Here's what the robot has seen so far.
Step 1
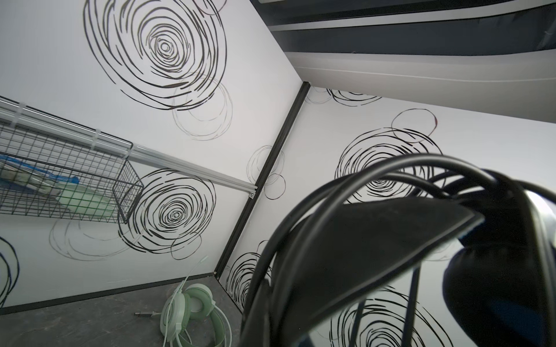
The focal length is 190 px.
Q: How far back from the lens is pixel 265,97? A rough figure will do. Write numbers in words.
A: seventy-eight centimetres
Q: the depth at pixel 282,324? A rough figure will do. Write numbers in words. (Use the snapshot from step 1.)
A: six centimetres
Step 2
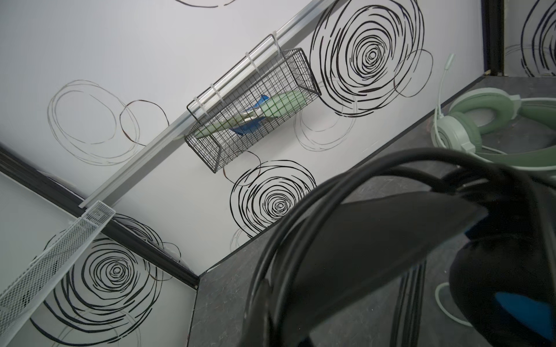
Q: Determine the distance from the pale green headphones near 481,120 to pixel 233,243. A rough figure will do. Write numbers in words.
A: seventy-eight centimetres
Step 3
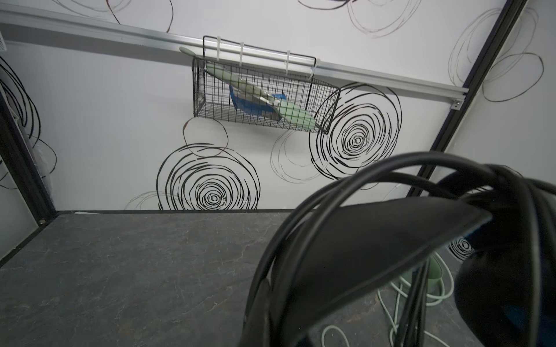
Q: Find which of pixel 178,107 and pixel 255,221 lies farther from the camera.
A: pixel 255,221
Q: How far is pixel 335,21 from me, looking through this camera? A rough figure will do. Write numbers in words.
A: forty-seven centimetres
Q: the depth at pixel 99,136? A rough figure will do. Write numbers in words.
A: fifty centimetres
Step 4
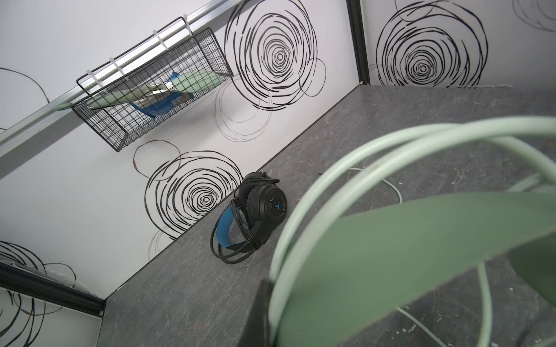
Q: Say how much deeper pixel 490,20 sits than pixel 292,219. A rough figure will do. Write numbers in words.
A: thirty-six centimetres
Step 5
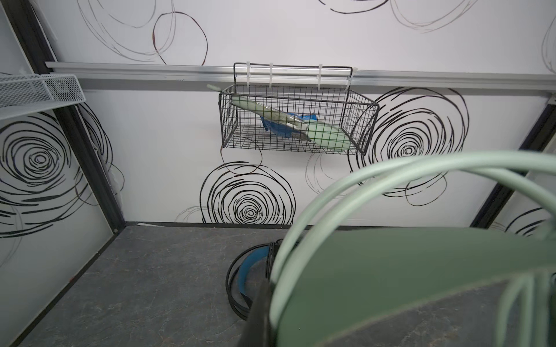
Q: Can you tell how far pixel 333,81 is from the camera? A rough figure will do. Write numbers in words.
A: forty-four centimetres
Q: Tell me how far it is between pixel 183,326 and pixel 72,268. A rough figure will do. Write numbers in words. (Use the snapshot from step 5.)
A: thirty-seven centimetres
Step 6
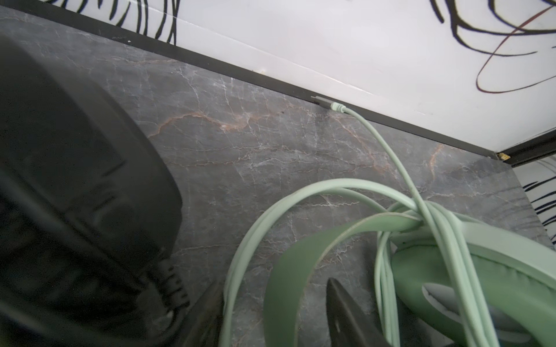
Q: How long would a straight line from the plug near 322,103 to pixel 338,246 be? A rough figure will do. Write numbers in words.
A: sixteen centimetres
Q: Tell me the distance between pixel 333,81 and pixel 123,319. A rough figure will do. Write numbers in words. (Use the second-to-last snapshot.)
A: sixty-four centimetres
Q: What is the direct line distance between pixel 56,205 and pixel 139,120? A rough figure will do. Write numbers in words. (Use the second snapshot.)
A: thirty-two centimetres
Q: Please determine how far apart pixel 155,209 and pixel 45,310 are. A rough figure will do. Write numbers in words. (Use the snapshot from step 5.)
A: thirty centimetres
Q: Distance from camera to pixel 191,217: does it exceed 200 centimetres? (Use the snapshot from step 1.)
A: nope
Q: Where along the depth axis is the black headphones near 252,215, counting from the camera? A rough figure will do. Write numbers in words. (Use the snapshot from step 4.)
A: forty-four centimetres
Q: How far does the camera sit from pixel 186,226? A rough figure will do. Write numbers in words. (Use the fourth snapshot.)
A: sixty-eight centimetres
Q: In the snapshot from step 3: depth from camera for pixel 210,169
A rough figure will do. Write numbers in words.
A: sixty centimetres
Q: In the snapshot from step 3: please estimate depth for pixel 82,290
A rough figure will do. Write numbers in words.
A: thirty-seven centimetres
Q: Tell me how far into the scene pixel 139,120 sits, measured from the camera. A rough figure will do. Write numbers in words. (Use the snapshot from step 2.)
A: fifty-one centimetres
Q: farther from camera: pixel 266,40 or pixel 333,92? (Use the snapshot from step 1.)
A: pixel 333,92
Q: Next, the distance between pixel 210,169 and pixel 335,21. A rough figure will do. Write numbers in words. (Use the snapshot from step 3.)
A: fifty centimetres
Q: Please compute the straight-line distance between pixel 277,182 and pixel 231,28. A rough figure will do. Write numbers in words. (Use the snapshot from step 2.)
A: forty-two centimetres
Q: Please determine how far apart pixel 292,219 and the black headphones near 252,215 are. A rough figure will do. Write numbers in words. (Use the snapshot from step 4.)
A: thirty-six centimetres
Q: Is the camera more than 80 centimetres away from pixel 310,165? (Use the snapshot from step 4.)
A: nope
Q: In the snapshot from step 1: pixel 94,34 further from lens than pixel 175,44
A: nope
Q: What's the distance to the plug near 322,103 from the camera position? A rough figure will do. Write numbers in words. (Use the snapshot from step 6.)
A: twenty-four centimetres
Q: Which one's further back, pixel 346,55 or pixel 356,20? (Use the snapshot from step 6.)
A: pixel 346,55
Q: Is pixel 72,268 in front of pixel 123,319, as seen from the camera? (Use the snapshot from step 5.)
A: nope
